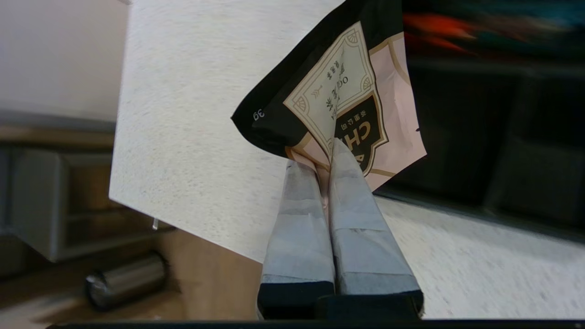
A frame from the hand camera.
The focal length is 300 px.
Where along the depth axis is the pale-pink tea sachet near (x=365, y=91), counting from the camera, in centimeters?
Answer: 13.2
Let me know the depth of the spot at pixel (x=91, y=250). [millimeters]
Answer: 1419
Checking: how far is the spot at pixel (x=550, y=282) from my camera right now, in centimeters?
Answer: 20.7
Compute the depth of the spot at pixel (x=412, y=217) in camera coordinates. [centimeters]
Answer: 24.6
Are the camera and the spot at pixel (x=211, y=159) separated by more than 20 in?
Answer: nope
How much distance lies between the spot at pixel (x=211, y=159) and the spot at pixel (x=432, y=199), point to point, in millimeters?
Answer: 233
